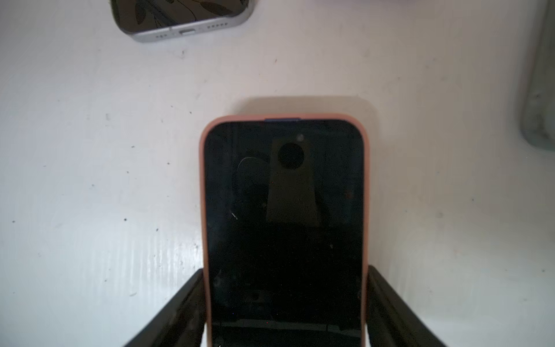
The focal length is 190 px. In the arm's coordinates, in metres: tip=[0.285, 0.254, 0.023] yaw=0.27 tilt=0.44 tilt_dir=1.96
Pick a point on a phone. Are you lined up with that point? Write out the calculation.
Phone: pixel (263, 292)
Spot straight below the gripper: (282, 280)
Error right in the image: about -0.009 m
Error up in the image: about -0.002 m
Image right, in the arm's axes = (cos(yaw), sin(yaw)) = (cos(0.27), sin(0.27)) = (0.964, 0.267)
Image up, in the arm's axes = (-sin(yaw), cos(yaw)) = (-0.267, 0.964)
Move = error right * image right + error up * image up = -0.009 * (0.964, 0.267) + (-0.002) * (-0.267, 0.964) = (-0.008, -0.004) m
Goal = tip + move = (0.285, 0.254) + (-0.008, -0.004) = (0.277, 0.250) m
Distance to move = sqrt((-0.008)^2 + (-0.004)^2) = 0.009 m
Lined up (within 0.02 m)? 0.009 < 0.02, so yes
